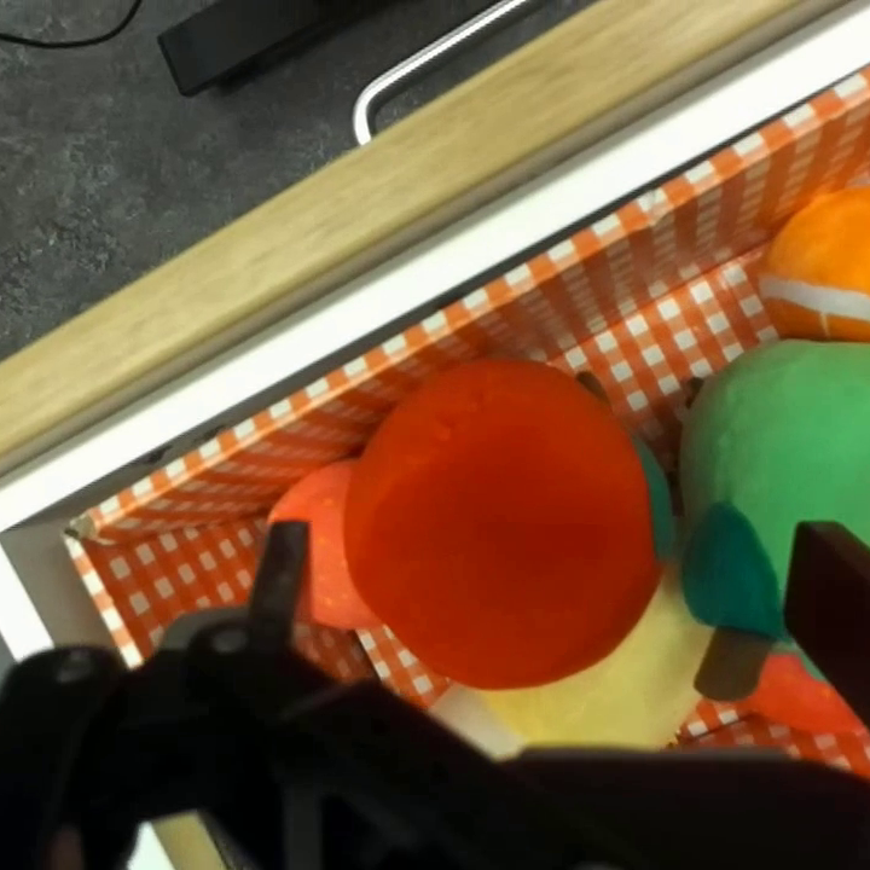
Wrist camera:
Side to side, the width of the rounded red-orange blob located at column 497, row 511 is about 2.9 in.
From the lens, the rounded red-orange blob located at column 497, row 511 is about 7.9 in away.
